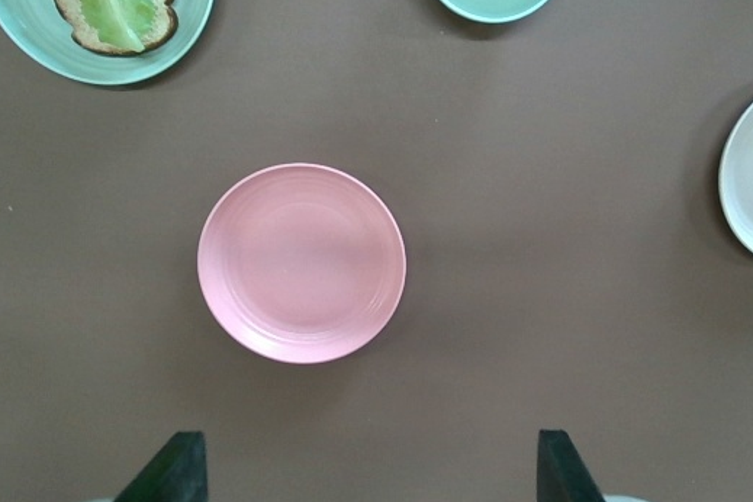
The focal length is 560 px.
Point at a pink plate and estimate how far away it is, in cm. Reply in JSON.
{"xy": [302, 260], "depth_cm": 56.2}
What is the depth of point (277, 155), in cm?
54.4
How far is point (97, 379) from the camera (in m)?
0.57
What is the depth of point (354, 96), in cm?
53.7
